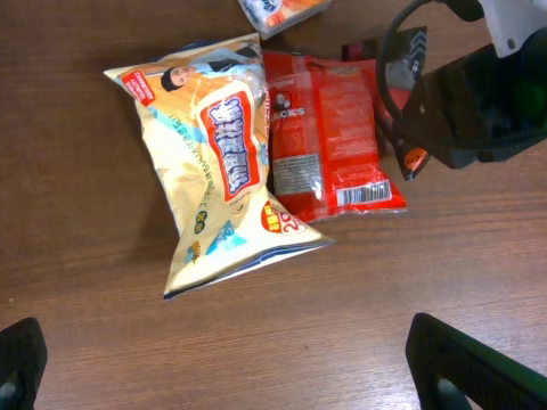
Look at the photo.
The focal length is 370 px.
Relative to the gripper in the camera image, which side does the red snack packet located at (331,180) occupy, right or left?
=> right
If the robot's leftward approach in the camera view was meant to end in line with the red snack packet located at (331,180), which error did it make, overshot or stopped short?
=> overshot
